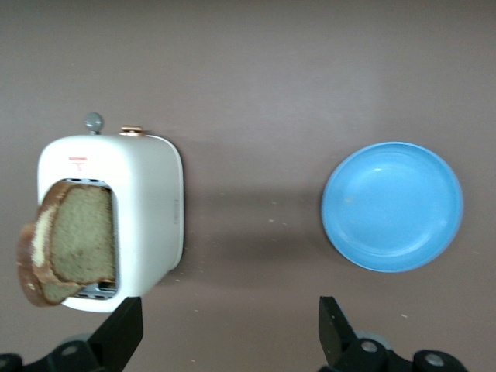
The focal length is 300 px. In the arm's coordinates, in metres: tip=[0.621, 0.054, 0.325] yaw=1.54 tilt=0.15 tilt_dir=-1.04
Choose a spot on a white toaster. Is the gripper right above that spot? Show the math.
White toaster: pixel (148, 194)
Where the gripper would land: (270, 193)
Offset right in the picture ≈ -0.144 m
Offset up in the picture ≈ 0.022 m
Picture right, in the arm's axes = (cos(yaw), sin(yaw)) = (cos(1.54), sin(1.54)) = (0.031, 1.000)
Picture up, in the arm's axes = (-sin(yaw), cos(yaw)) = (-1.000, 0.031)
Move = offset right × picture right + offset up × picture up = -0.144 × (0.031, 1.000) + 0.022 × (-1.000, 0.031) = (-0.026, -0.143) m
Goal = tip + move = (0.621, 0.054) + (-0.026, -0.143) = (0.595, -0.089) m
Distance to move = √((-0.026)² + (-0.143)²) = 0.145 m
Lined up (within 0.02 m)? 0.145 ≥ 0.02, so no
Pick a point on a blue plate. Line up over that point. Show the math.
Blue plate: pixel (393, 206)
Where the gripper would land: (270, 193)
Offset right in the picture ≈ 0.190 m
Offset up in the picture ≈ -0.019 m
Picture right, in the arm's axes = (cos(yaw), sin(yaw)) = (cos(1.54), sin(1.54)) = (0.031, 1.000)
Picture up, in the arm's axes = (-sin(yaw), cos(yaw)) = (-1.000, 0.031)
Move = offset right × picture right + offset up × picture up = 0.190 × (0.031, 1.000) + (-0.019) × (-1.000, 0.031) = (0.025, 0.189) m
Goal = tip + move = (0.621, 0.054) + (0.025, 0.189) = (0.646, 0.243) m
Distance to move = √(0.025² + 0.189²) = 0.191 m
Already lined up (within 0.02 m)? 0.191 ≥ 0.02, so no
